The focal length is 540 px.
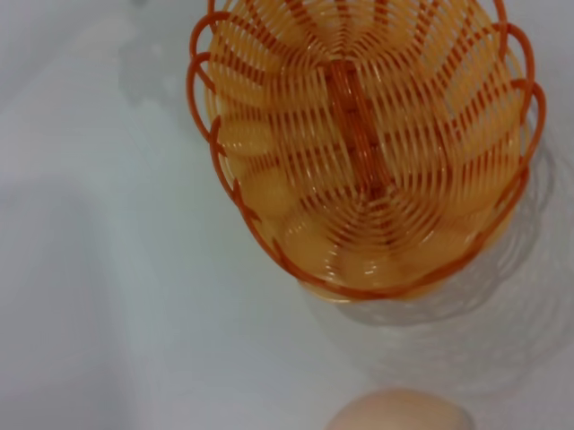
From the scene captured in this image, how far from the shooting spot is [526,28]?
28.7 centimetres

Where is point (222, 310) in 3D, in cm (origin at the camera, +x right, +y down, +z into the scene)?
(-3.2, 4.3, 25.0)

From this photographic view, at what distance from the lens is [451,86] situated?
24.9cm

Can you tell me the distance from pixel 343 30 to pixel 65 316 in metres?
0.20

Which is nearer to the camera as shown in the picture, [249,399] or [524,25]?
[249,399]

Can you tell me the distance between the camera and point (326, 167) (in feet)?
0.82

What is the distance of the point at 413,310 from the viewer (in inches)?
9.36

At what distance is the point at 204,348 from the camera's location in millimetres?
245

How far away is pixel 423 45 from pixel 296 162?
8.4cm

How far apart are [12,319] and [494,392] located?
0.22 m

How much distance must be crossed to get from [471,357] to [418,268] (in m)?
0.05

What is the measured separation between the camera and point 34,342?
0.845 feet

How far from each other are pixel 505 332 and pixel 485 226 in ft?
0.17

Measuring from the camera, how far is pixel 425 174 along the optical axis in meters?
0.24

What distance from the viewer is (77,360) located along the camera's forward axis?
25.1 cm

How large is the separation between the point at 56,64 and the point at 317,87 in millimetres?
164

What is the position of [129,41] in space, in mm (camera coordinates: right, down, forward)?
(-96, -104, 323)

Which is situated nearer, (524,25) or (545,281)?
(545,281)

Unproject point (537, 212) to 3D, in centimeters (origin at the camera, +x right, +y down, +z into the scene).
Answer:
(11.0, -0.2, 24.7)

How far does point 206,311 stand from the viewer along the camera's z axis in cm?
25.1
